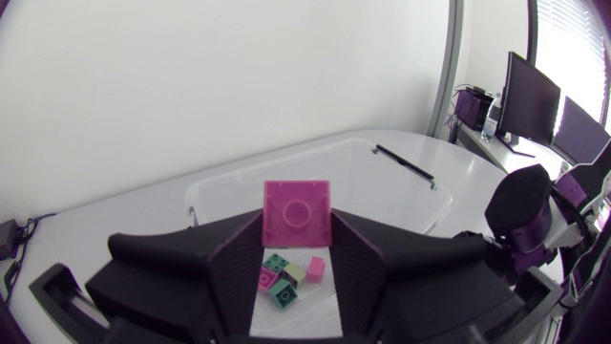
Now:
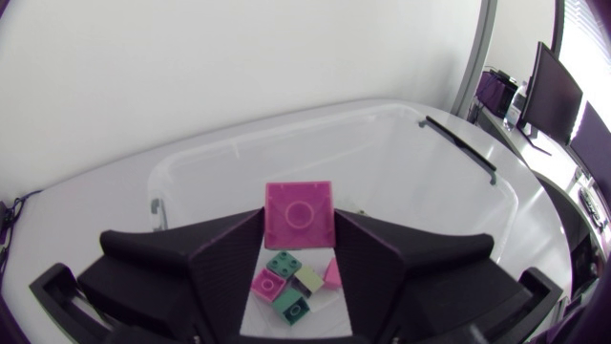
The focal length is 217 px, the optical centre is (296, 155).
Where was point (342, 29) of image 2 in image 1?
[319, 72]
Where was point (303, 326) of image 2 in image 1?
[294, 311]
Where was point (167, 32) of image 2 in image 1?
[174, 83]
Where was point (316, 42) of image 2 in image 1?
[297, 86]
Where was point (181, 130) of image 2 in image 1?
[187, 165]
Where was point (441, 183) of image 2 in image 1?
[393, 195]
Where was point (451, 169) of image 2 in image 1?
[398, 183]
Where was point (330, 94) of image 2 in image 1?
[312, 129]
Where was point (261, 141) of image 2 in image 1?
[255, 172]
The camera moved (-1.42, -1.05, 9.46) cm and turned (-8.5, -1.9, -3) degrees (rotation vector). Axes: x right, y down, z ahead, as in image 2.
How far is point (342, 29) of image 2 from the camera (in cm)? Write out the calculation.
In image 1: (319, 72)
Lens distortion: too large to triangulate
Estimated depth ≈ 49.6 cm
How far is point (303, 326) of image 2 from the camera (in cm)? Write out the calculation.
In image 1: (294, 311)
Lens distortion: too large to triangulate
Estimated depth ≈ 19.2 cm
